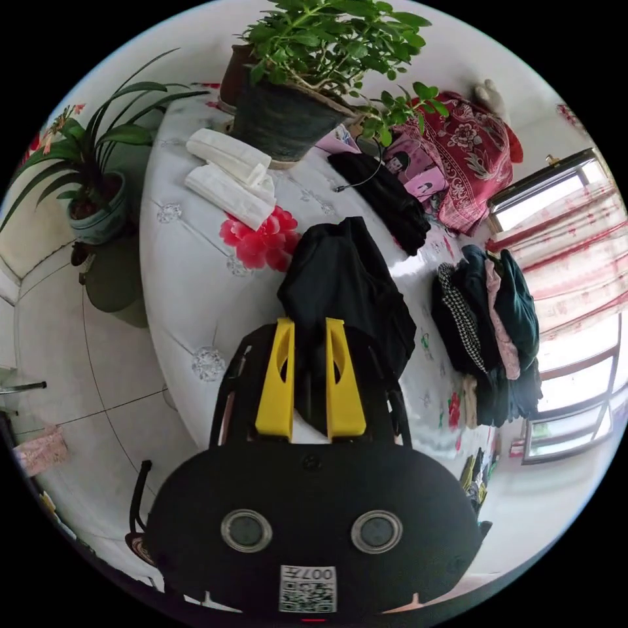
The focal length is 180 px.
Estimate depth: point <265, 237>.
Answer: 10.7 in
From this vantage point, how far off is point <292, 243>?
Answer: 11.7 in
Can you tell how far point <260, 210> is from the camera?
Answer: 10.1 in
